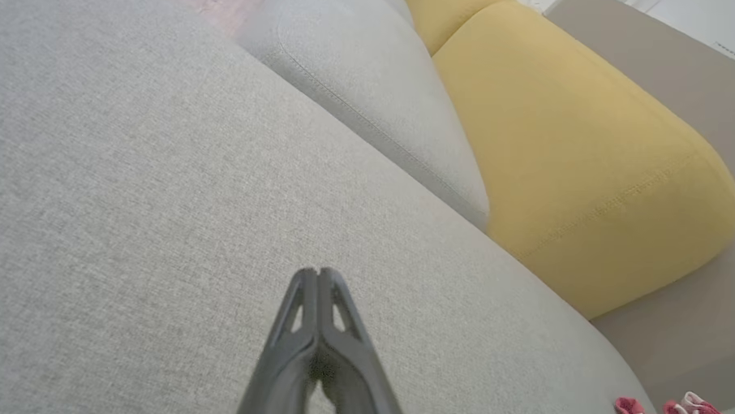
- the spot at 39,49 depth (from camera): 21.2 cm
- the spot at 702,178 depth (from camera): 71.5 cm
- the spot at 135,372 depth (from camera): 14.5 cm
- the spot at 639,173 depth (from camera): 73.3 cm
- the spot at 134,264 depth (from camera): 17.0 cm
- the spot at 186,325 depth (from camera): 17.0 cm
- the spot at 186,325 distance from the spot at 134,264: 3.7 cm
